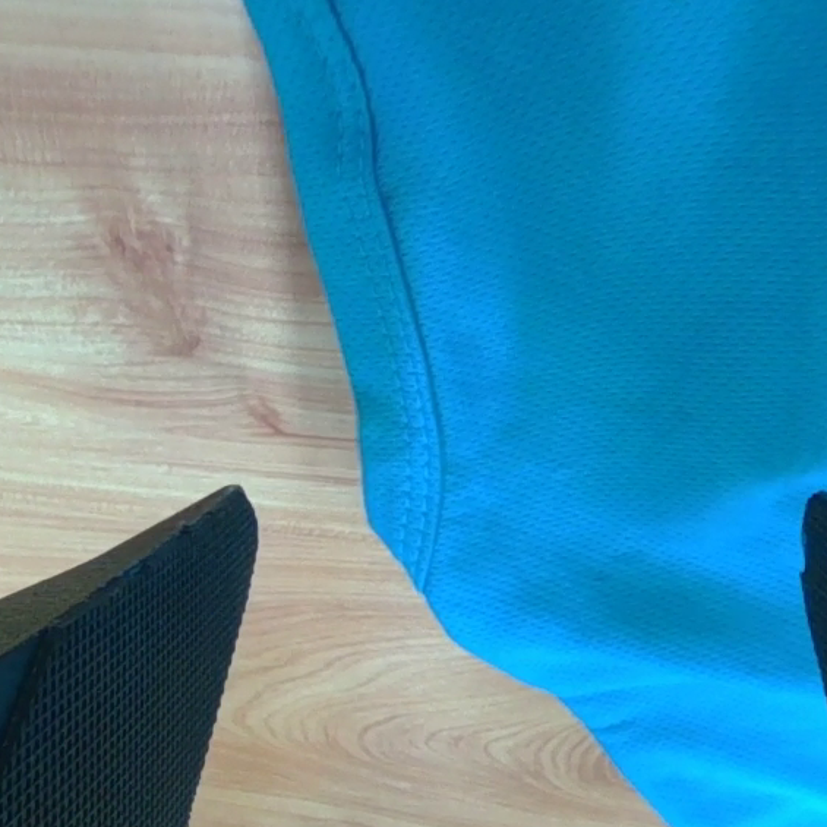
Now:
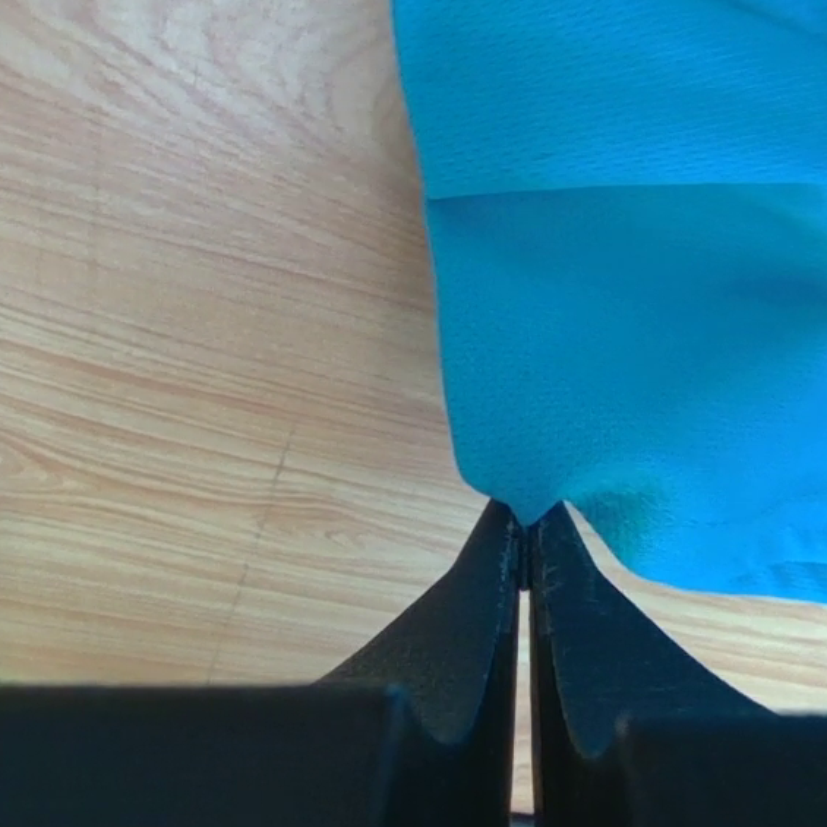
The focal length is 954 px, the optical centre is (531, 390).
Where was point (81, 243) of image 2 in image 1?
hidden
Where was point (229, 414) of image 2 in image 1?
out of view
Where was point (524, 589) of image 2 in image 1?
on the gripper
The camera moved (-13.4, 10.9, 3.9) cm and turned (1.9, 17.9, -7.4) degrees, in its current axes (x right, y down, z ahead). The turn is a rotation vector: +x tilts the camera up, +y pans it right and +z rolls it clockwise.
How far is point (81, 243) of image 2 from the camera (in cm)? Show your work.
Match in image 1: hidden, so can't triangulate
Estimated depth ≈ 15.1 cm
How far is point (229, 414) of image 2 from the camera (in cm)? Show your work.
Match in image 1: out of view, so can't triangulate
Estimated depth ≈ 17.1 cm
